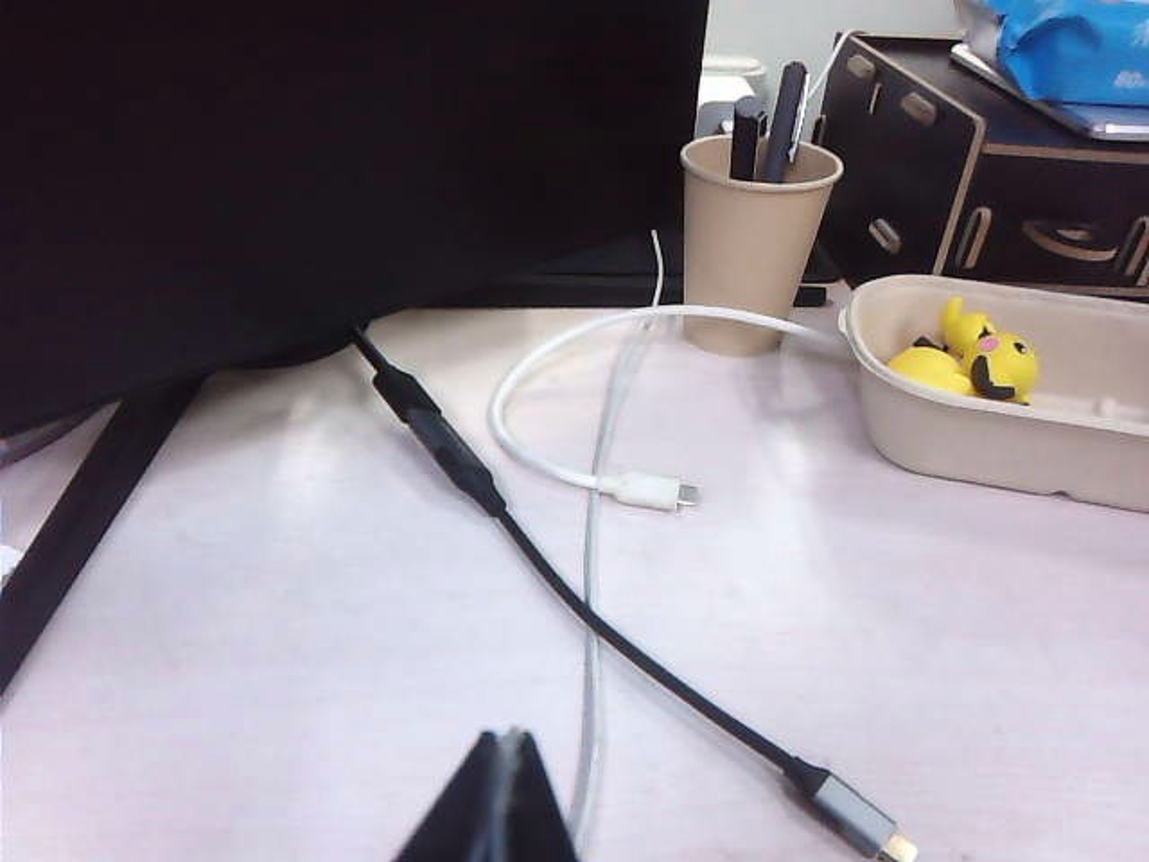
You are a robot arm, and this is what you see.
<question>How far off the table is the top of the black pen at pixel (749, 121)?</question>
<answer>4.8 inches.</answer>
